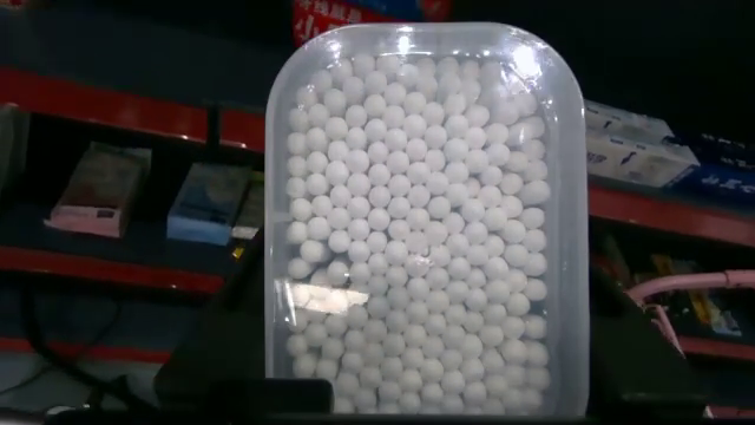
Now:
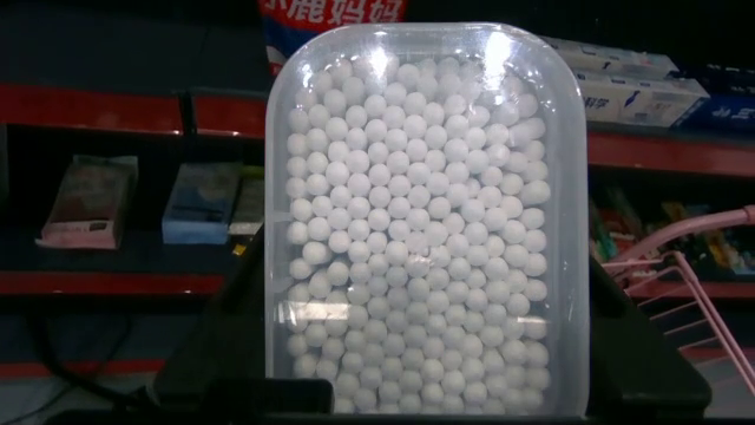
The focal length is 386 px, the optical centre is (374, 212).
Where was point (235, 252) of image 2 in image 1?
[234, 254]
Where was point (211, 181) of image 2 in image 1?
[220, 183]
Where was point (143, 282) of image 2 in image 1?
[141, 273]
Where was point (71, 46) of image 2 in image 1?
[115, 49]
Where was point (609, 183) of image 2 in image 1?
[602, 231]
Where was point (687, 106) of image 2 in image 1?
[678, 171]
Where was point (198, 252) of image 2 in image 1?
[199, 250]
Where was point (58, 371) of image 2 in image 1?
[42, 350]
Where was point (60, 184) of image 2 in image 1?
[74, 169]
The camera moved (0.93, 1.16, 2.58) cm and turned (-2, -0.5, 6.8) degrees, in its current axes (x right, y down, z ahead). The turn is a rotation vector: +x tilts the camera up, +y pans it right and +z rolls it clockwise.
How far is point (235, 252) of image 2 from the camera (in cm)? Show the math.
Match in image 1: (234, 254)
Lens distortion: small
Without the rotation = (234, 254) rotated by (2, 0.5, -6.8) degrees = (243, 256)
Disparity in x = 243 - 235 = 8 px, too small to triangulate
Depth by eye ≈ 75.6 cm
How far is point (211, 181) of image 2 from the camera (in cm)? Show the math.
Match in image 1: (220, 183)
Lens distortion: small
Without the rotation = (220, 183) rotated by (2, 0.5, -6.8) degrees = (220, 188)
Disparity in x = 220 - 211 = 9 px, too small to triangulate
Depth by eye ≈ 79.8 cm
